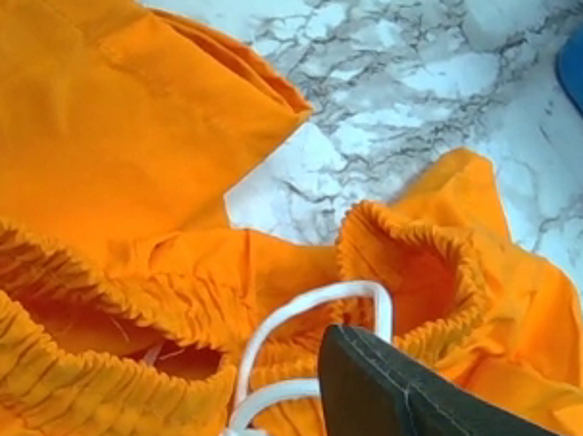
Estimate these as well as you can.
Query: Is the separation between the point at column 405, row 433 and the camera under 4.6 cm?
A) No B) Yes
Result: A
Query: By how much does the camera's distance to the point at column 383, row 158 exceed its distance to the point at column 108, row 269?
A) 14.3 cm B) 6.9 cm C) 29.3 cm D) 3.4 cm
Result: A
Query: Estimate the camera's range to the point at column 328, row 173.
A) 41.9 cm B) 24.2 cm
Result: A
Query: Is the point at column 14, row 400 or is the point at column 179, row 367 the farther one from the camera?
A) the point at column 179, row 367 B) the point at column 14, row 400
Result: A
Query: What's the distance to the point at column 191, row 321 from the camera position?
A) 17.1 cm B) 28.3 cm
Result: B
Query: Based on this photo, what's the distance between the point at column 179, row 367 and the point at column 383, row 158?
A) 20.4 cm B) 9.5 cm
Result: A
